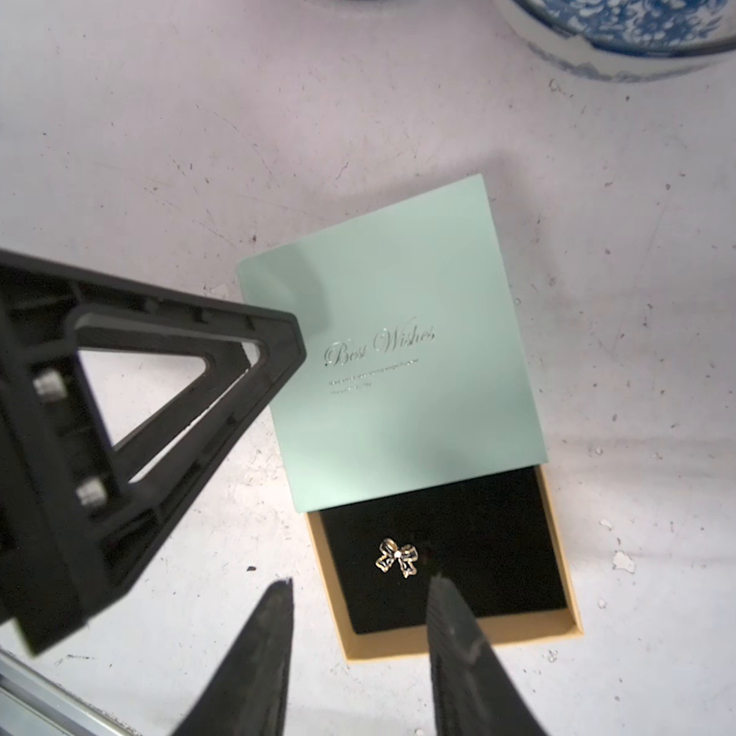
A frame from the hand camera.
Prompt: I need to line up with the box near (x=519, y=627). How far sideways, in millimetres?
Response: Should be 60 millimetres to the right.

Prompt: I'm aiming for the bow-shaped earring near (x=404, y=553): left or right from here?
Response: For the bow-shaped earring near (x=404, y=553), it's right.

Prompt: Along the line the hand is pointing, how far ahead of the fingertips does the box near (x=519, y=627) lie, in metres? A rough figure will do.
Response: Approximately 0.04 metres.

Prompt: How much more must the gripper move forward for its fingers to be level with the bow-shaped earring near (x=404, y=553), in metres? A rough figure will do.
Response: About 0.06 metres along the axis.

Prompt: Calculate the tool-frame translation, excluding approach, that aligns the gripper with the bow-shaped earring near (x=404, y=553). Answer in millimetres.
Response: Go 16 millimetres to the right and 57 millimetres down.

